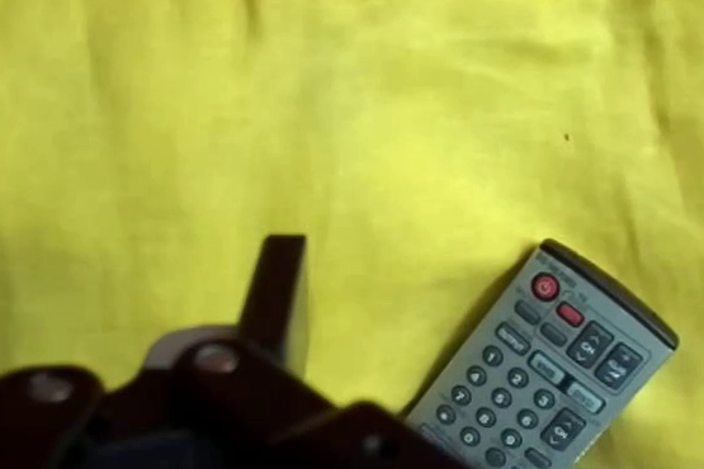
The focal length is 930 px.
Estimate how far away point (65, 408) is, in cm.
10.3
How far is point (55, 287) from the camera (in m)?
0.25
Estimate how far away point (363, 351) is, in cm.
28.9
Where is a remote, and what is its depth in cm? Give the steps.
Position in the image: (566, 347)
Endpoints: (478, 326), (606, 425)
Apparent span = √((606 − 478)² + (425 − 326)²) = 162 px
Real span ≈ 4.9 cm
Distance from the camera = focal length × real span ÷ apparent span = 930 × 4.9 ÷ 162 = 28.1 cm
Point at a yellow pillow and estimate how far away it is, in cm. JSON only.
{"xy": [684, 69], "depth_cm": 31.5}
